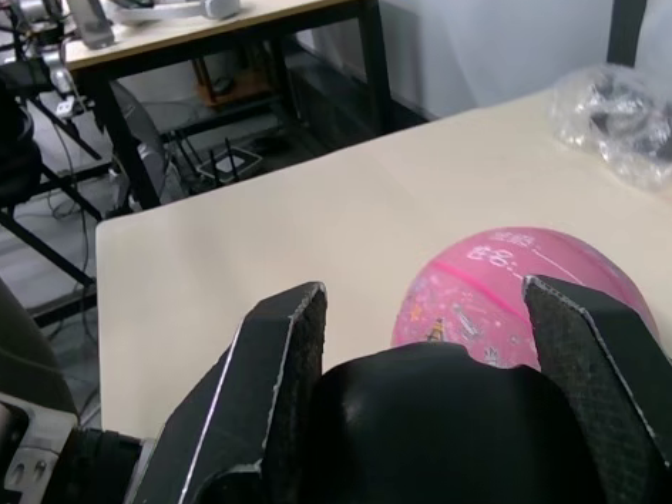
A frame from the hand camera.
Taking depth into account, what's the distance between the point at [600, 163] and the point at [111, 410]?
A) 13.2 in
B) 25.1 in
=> B) 25.1 in
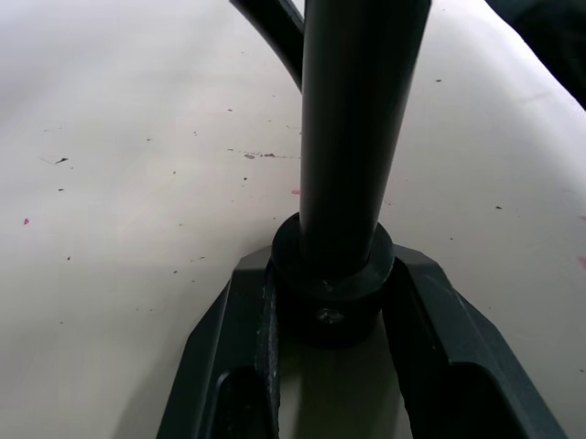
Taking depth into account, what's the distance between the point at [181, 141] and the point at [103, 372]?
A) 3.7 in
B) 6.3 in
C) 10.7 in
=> A) 3.7 in
